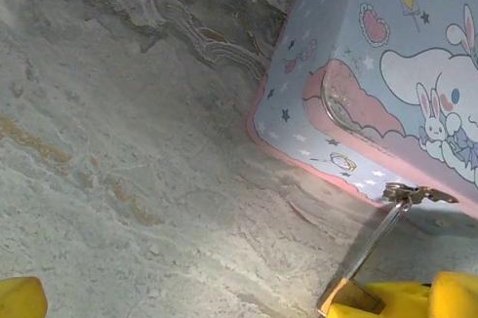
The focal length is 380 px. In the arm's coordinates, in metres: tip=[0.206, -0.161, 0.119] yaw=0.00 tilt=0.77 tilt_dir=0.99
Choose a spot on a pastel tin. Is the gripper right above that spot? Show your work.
Pastel tin: pixel (420, 63)
Going straight down, the gripper lands at: (129, 254)
Offset right in the image ~ 0.115 m
Offset up in the image ~ 0.089 m
Image right, in the arm's axes = (cos(yaw), sin(yaw)) = (cos(0.00), sin(0.00)) = (1.000, 0.000)
Image up, in the arm's axes = (-sin(yaw), cos(yaw)) = (0.000, 1.000)
Move = offset right * image right + offset up * image up = 0.115 * (1.000, 0.000) + 0.089 * (0.000, 1.000) = (0.115, 0.089) m
New position = tip + move = (0.206, -0.161) + (0.115, 0.089) = (0.321, -0.072) m
Length of the move = sqrt(0.115**2 + 0.089**2) = 0.145 m
Lined up (within 0.02 m)? 0.145 >= 0.02, so no
